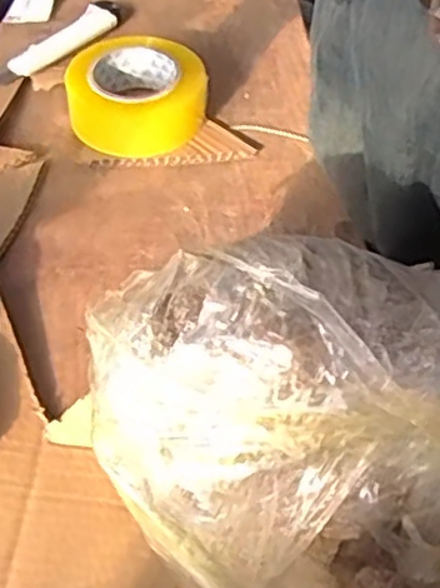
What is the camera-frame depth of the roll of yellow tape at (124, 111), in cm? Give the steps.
Edges: (66, 96), (207, 96)
Real size parallel to the image plane ≈ 12.8 cm
Size in pixels = 207 − 66 = 141 px
Focal length ≈ 770 px
Distance = focal length × real size ÷ size in pixels = 770 × 12.8 ÷ 141 = 69.9 cm
